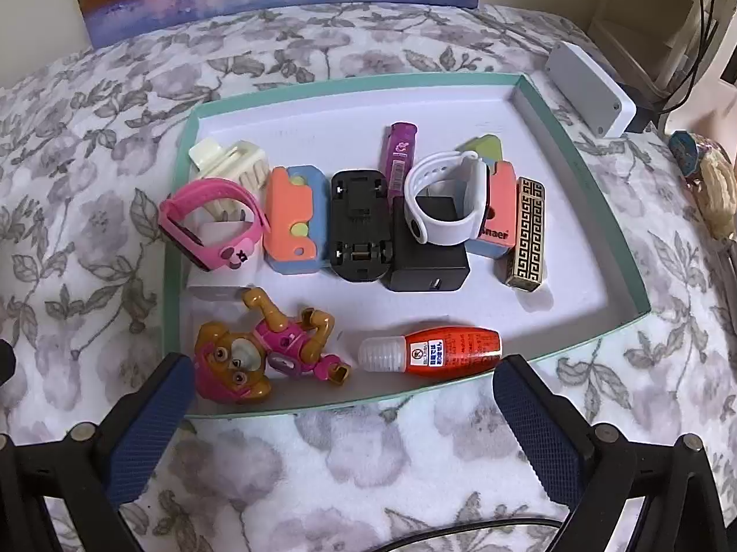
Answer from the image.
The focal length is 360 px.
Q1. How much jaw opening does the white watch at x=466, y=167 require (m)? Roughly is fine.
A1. Approximately 0.04 m.

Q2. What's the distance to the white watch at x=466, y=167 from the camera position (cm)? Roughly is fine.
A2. Close to 20 cm.

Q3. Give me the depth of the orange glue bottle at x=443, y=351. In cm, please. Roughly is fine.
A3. Close to 17 cm.

